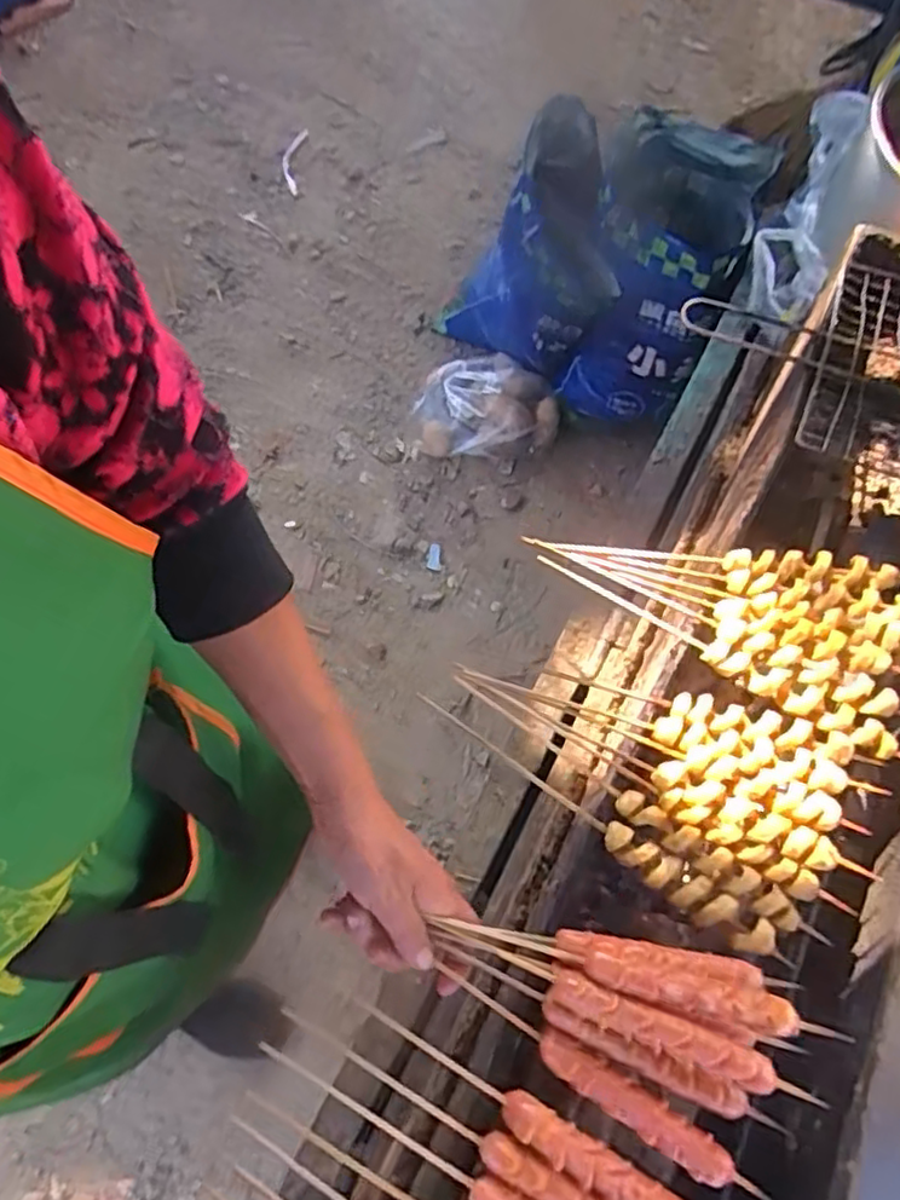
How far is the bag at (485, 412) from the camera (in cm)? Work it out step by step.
Endpoints: (412, 410), (558, 410)
True span ≈ 28.7 cm
Span in pixels = 558 − 412 = 146 px
Focal length ≈ 760 px
Distance from the camera = focal length × true span ÷ span in pixels = 760 × 28.7 ÷ 146 = 149.4 cm
